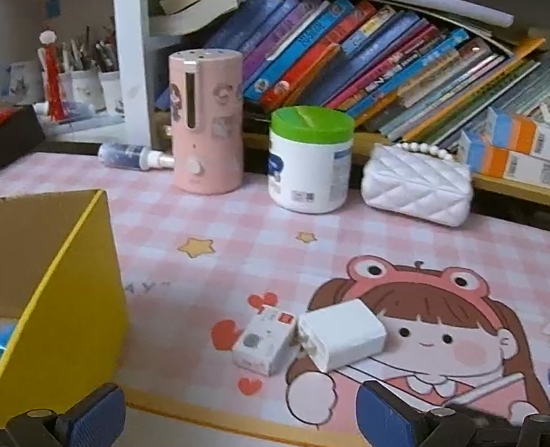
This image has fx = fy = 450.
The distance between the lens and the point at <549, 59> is 52.5 cm.
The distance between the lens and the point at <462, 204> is 47.8 cm.
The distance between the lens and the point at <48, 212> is 29.1 cm.
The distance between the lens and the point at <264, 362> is 30.7 cm.
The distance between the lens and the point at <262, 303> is 38.2 cm.
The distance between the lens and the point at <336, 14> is 57.2 cm.
